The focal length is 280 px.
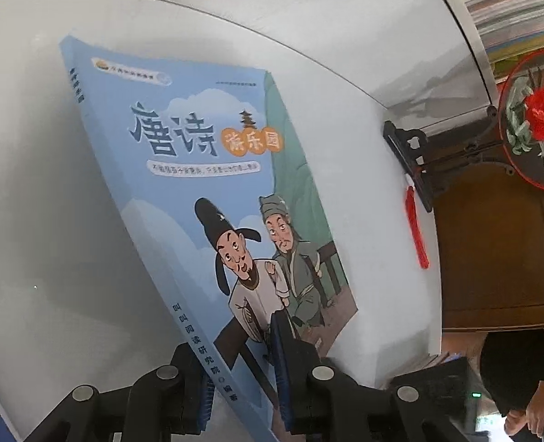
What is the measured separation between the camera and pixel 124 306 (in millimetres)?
119

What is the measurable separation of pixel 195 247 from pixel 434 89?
414mm

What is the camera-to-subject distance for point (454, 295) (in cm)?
42.6

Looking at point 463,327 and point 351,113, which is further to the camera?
point 463,327

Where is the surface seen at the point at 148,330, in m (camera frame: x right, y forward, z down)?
(-0.062, 0.125, 0.055)

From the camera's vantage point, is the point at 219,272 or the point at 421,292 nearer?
the point at 219,272

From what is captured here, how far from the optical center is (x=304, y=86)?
25.6 cm

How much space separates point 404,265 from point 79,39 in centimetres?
39.1

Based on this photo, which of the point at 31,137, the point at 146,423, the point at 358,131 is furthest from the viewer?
the point at 358,131

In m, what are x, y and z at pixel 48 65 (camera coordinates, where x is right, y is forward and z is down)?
(-0.127, 0.108, -0.099)

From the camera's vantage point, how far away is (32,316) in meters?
0.088

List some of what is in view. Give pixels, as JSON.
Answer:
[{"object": "wooden cabinet", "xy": [499, 253]}, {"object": "light blue book", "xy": [202, 180]}]

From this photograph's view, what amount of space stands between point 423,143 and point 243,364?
374mm

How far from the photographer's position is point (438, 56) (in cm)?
26.6

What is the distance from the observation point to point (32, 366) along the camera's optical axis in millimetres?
81

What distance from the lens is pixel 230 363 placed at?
0.090 meters

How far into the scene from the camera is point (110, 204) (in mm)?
125

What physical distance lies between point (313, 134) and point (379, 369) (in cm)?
24.6
